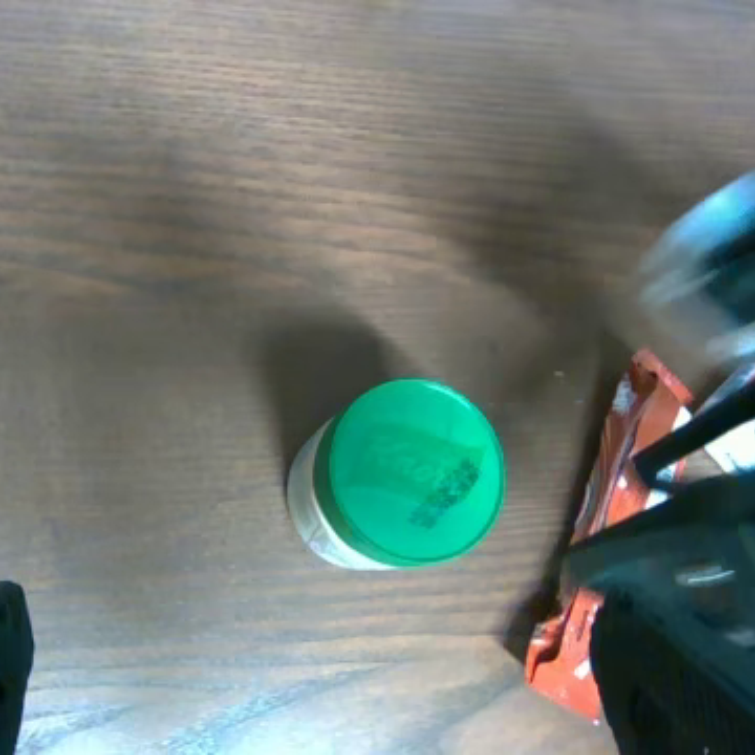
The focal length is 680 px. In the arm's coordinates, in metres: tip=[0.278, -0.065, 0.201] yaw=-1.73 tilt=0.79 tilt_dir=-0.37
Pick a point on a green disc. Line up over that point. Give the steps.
Green disc: pixel (412, 479)
Where the gripper would land: (198, 605)
Error right in the image ≈ 0.065 m
Error up in the image ≈ 0.044 m
Image right, in the arm's axes = (cos(yaw), sin(yaw)) = (cos(-1.73), sin(-1.73)) = (-0.159, -0.987)
Image up, in the arm's axes = (-sin(yaw), cos(yaw)) = (0.987, -0.159)
Move = error right × image right + error up × image up = 0.065 × (-0.159, -0.987) + 0.044 × (0.987, -0.159) = (0.033, -0.071) m
Goal = tip + move = (0.278, -0.065) + (0.033, -0.071) = (0.311, -0.136) m
Distance to move = √(0.033² + (-0.071)²) = 0.078 m
Lined up already (within 0.02 m)? 0.078 ≥ 0.02, so no
